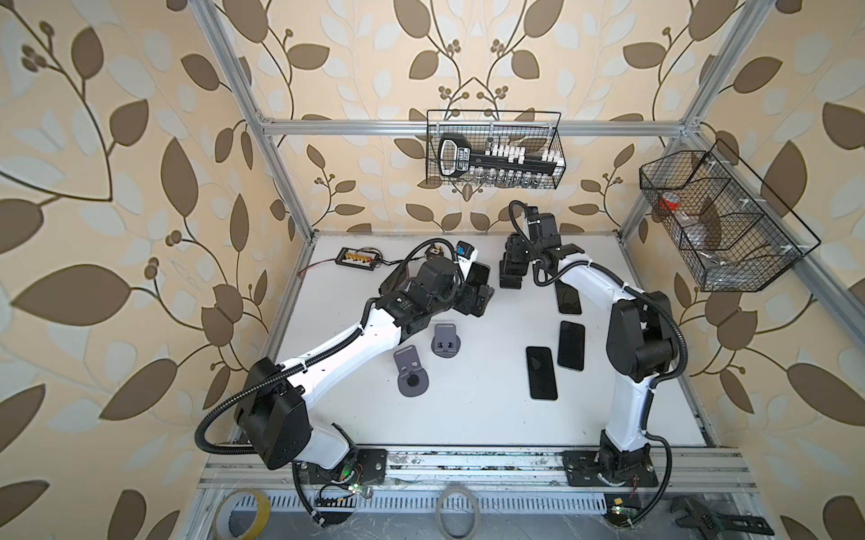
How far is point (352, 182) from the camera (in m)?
1.10
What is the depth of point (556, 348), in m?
0.95
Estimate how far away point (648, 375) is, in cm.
55.9
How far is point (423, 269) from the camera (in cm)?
59.0
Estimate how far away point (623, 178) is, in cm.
108.1
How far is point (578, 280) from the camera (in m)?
0.65
